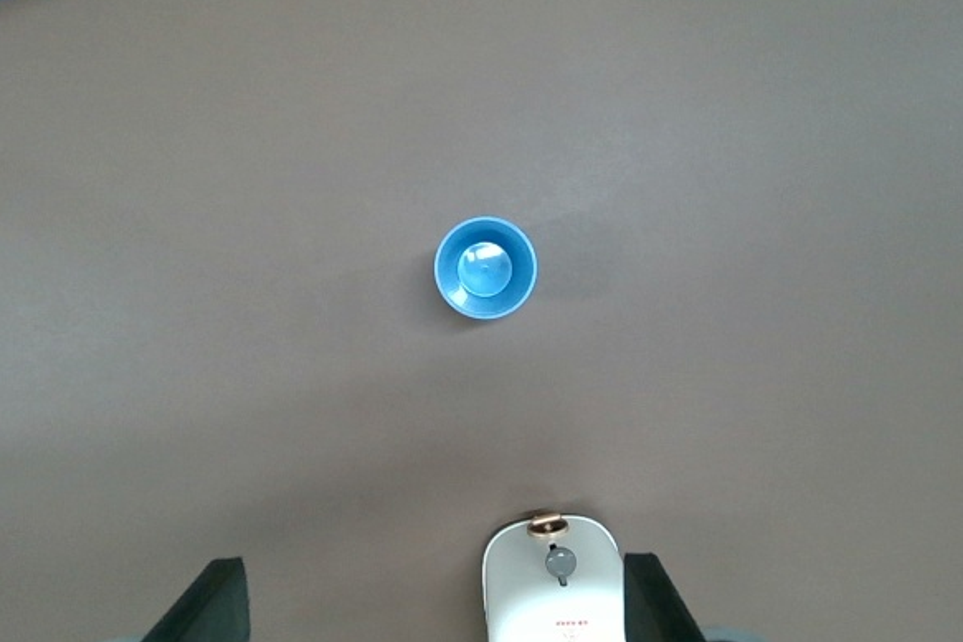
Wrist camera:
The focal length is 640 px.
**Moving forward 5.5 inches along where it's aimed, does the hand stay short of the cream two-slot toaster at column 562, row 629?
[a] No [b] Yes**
b

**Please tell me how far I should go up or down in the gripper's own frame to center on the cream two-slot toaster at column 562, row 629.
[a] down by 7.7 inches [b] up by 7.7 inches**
a

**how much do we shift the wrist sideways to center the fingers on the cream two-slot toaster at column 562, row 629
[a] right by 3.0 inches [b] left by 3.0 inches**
a

